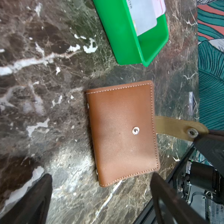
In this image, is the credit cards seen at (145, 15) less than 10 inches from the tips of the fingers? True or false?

true

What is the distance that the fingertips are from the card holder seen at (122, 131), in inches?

roughly 2.3 inches

